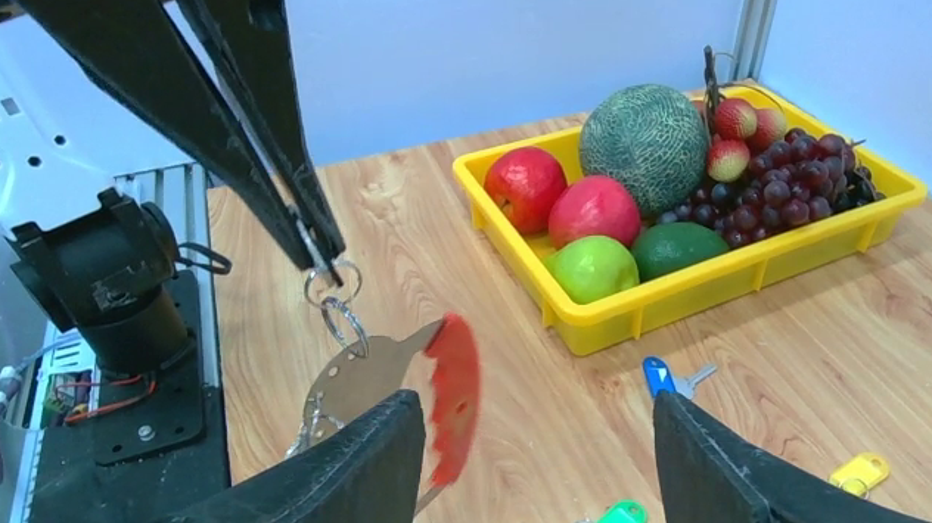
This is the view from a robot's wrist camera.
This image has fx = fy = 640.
Going 18 cm along the direction the fingers point: short of the green key still?
Answer: no
The fruit tray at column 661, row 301: nearer than 16 cm to the end effector's fingertips?
Answer: no
What is the lateral distance, with direction, from the gripper tips to the green key? Answer in cm. Tell me briefly.
Answer: Approximately 5.5 cm to the right.
